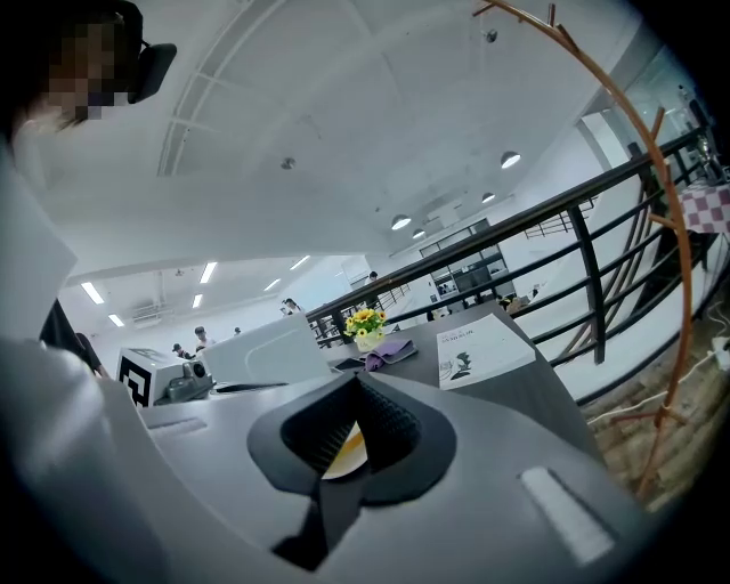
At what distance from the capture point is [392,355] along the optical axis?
0.54 m

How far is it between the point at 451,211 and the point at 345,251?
414.7 centimetres

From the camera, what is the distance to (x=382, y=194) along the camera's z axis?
438.9 cm

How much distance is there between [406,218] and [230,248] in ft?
12.06

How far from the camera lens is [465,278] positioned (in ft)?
20.72

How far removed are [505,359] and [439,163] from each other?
17.433ft

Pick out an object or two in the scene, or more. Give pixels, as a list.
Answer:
- black railing [594,262]

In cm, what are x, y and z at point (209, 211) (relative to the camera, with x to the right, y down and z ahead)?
(-207.9, -107.2, 181.0)

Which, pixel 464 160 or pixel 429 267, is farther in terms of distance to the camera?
pixel 464 160

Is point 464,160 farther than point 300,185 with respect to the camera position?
Yes

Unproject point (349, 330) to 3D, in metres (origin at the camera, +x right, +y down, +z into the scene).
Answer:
(-0.043, 0.169, 0.698)

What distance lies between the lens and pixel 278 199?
2875mm

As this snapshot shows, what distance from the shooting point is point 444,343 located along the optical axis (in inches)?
17.79

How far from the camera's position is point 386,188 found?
421.4 cm

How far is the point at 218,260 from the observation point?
6.222 ft

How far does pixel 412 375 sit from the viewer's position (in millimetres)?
394

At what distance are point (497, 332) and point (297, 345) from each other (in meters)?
0.52

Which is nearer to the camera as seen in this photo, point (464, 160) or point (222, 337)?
point (464, 160)
